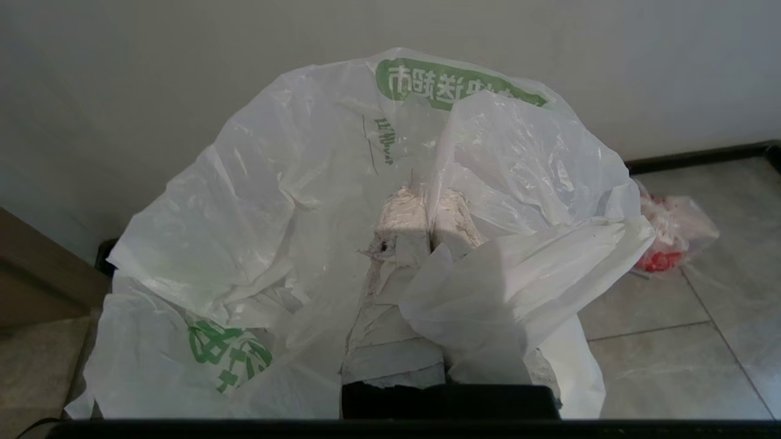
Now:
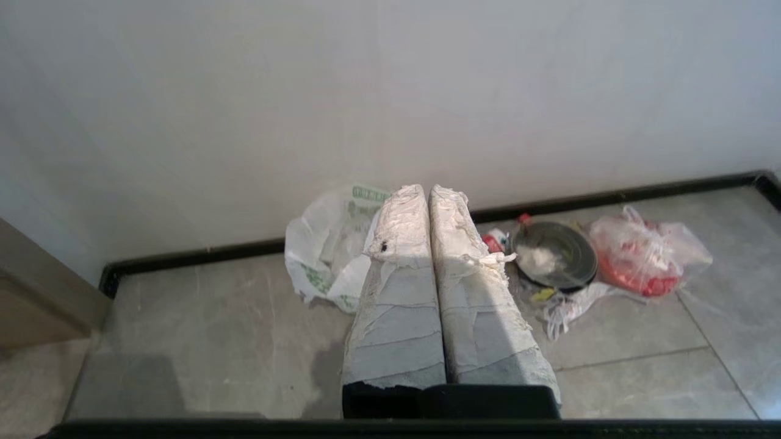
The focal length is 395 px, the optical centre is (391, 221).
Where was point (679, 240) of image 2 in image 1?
[685, 214]
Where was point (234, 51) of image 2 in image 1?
[222, 17]
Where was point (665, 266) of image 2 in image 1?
[670, 241]
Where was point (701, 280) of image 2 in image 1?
[706, 255]
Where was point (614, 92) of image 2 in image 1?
[625, 59]
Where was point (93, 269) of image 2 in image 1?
[89, 247]
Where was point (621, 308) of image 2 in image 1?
[624, 283]
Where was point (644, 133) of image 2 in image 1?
[655, 103]
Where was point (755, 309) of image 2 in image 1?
[758, 283]
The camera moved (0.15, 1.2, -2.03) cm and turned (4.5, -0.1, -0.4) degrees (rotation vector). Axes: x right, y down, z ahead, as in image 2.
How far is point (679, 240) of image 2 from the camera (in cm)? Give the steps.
In image 1: (685, 214)
Lens distortion: small
With the camera's turn undone = (685, 214) rotated by (-4.5, 0.1, 0.4) degrees = (687, 247)
Disparity in x = 687 − 679 = 8 px, too small to triangulate
Estimated depth ≈ 79.0 cm
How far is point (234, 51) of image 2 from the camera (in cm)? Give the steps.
In image 1: (222, 17)
Lens distortion: small
With the camera's turn undone = (222, 17) rotated by (-4.5, 0.1, 0.4) degrees = (230, 54)
Disparity in x = 230 − 234 = -4 px, too small to triangulate
Estimated depth ≈ 56.3 cm
